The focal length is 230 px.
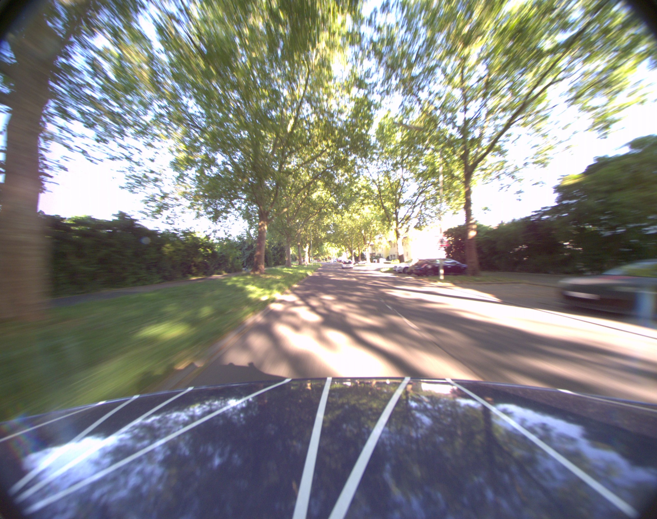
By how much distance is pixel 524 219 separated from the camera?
1696 centimetres

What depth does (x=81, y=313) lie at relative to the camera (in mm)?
6351

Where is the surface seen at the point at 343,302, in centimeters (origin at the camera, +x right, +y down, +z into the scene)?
(51, 151, 868)

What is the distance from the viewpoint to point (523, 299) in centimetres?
820

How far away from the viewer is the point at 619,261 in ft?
41.1

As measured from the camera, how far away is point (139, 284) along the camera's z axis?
1370 cm

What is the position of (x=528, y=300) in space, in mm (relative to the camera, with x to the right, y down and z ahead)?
(6891, 1345, 8008)

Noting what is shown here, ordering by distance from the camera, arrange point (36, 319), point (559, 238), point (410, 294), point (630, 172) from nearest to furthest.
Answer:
point (36, 319), point (410, 294), point (630, 172), point (559, 238)

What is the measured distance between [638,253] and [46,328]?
22.7 metres

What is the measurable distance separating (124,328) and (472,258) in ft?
53.1

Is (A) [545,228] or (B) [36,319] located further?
(A) [545,228]

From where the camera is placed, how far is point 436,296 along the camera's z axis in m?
9.50

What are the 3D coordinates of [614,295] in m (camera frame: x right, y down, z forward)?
(6.42, 0.75, 5.20)

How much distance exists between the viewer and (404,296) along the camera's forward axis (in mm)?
9741

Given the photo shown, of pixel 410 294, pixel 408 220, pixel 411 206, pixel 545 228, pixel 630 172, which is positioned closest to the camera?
pixel 410 294

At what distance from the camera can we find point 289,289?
12368mm

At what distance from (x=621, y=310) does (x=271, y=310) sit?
891 centimetres

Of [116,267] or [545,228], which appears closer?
[116,267]

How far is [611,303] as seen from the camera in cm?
518

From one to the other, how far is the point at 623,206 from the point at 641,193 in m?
2.03

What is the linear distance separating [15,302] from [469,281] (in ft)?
54.0

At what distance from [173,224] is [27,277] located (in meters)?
14.4

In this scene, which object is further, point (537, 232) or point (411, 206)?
point (411, 206)
